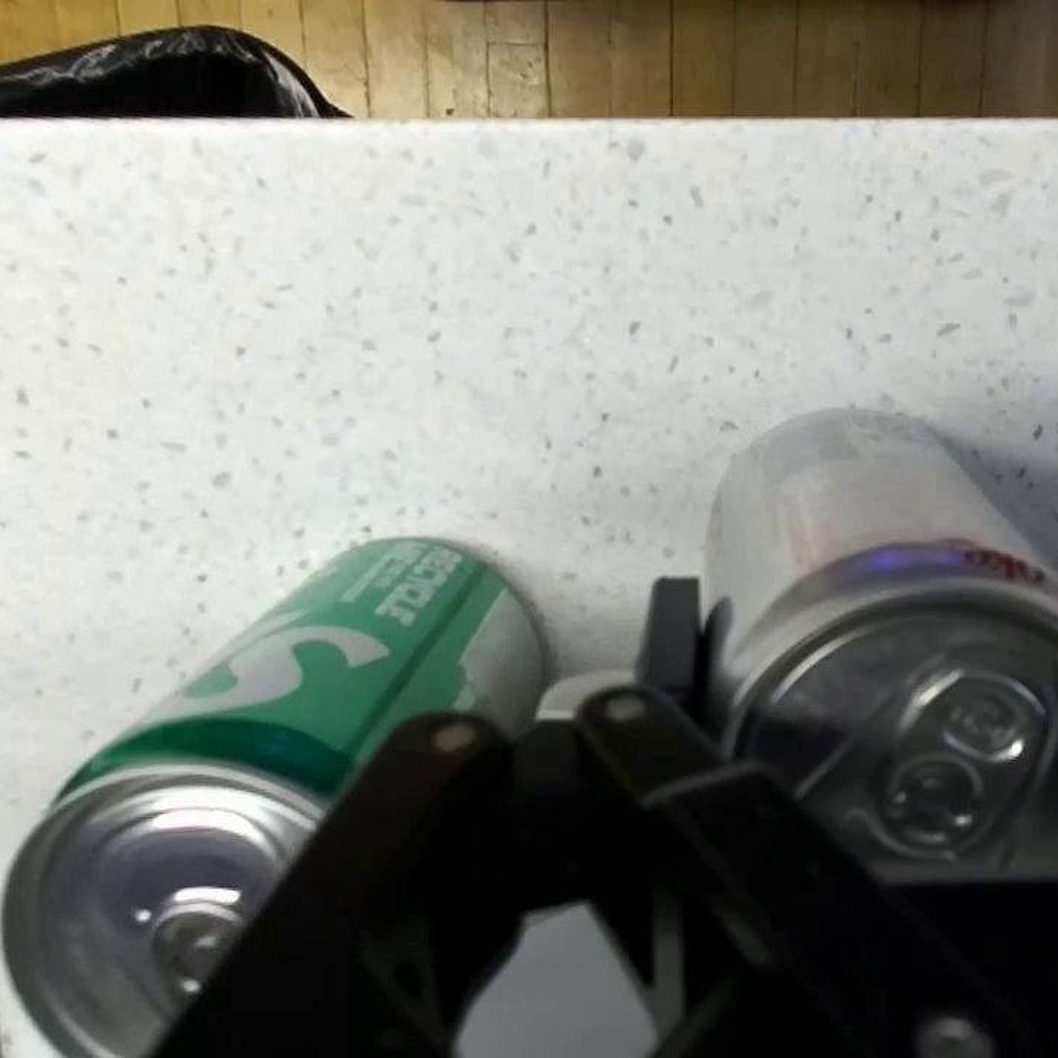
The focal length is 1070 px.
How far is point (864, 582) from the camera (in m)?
0.135
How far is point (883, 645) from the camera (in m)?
0.132
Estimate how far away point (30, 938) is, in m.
0.140
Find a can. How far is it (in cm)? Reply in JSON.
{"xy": [400, 637], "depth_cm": 17.9}
